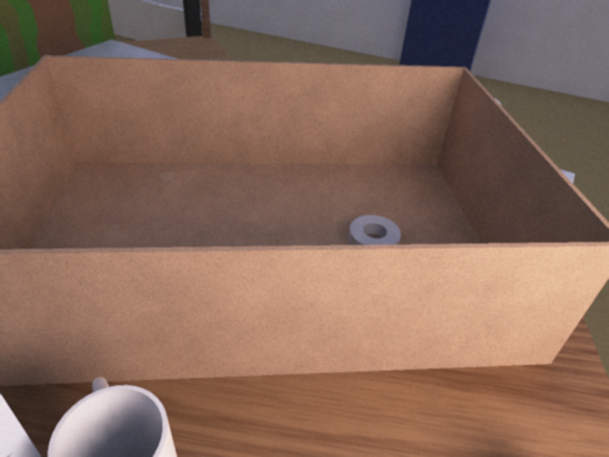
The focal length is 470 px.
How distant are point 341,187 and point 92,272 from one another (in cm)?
44.2

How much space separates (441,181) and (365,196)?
0.139 m

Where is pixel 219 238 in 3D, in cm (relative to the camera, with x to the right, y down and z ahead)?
(-11.3, 1.3, 62.3)

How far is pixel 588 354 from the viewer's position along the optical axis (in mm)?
516

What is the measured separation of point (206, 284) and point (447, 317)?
0.732 ft

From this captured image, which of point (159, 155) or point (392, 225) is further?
point (159, 155)

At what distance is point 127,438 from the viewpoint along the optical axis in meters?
0.372

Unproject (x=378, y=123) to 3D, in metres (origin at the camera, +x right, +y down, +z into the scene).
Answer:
(0.117, -0.167, 0.743)

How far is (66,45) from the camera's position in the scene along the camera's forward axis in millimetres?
1083

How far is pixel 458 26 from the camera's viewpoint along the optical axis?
8.065 ft

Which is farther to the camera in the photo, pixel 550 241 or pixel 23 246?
pixel 23 246

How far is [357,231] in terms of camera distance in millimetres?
621

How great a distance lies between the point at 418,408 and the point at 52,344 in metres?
0.343

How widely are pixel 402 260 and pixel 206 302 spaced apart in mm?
168

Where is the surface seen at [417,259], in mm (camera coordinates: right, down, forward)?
(92, 25, 384)

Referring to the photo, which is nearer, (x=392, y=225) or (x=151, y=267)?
(x=151, y=267)

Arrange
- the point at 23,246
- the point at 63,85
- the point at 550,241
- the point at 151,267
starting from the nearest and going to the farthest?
the point at 151,267 → the point at 550,241 → the point at 23,246 → the point at 63,85

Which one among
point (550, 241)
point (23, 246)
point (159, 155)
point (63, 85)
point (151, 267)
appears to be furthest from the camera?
point (159, 155)

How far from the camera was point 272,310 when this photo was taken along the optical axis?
410mm

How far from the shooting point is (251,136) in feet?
2.424

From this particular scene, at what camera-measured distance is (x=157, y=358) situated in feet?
1.442

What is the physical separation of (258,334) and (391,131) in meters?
0.450

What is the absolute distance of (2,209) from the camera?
52.2cm
